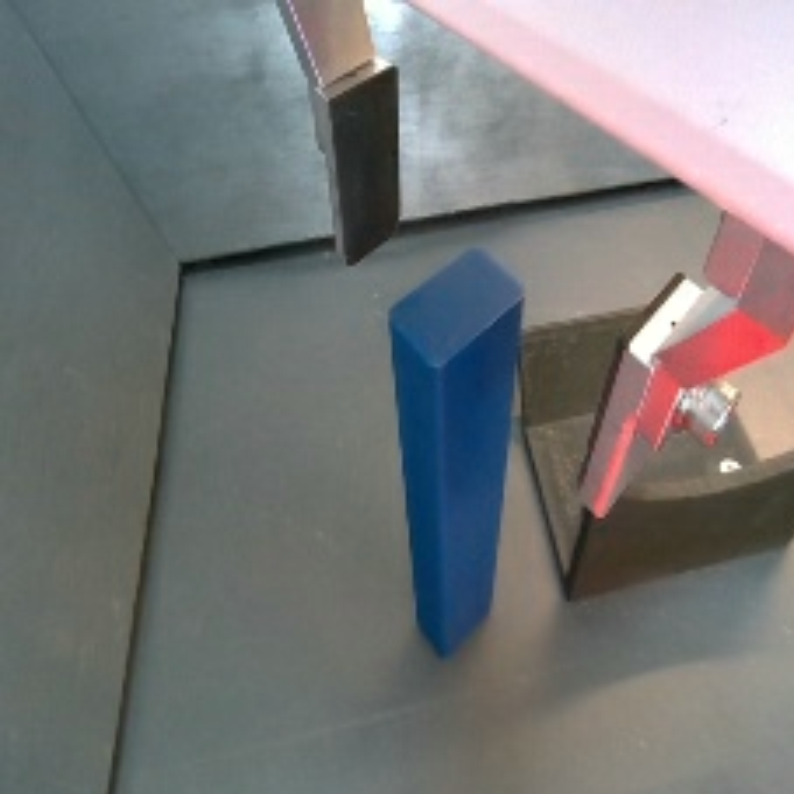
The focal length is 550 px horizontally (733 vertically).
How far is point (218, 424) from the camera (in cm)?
32.2
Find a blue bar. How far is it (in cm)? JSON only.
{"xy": [456, 337], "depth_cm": 13.8}
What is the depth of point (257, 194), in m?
0.377
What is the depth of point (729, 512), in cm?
24.0
